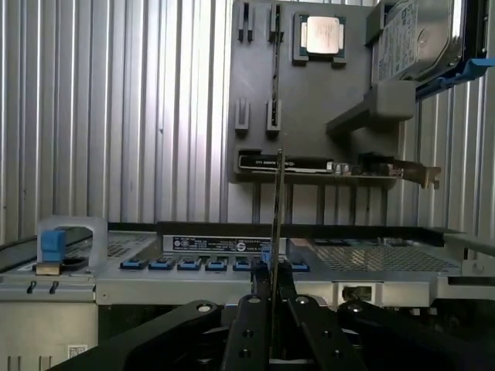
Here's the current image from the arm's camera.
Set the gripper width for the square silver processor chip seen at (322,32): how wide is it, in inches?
1.7 in
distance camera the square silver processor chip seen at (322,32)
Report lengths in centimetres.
About 34.3 cm.
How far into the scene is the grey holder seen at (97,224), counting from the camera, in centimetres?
23.1 cm.
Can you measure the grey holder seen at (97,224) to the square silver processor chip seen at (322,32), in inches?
I get 12.1 in.
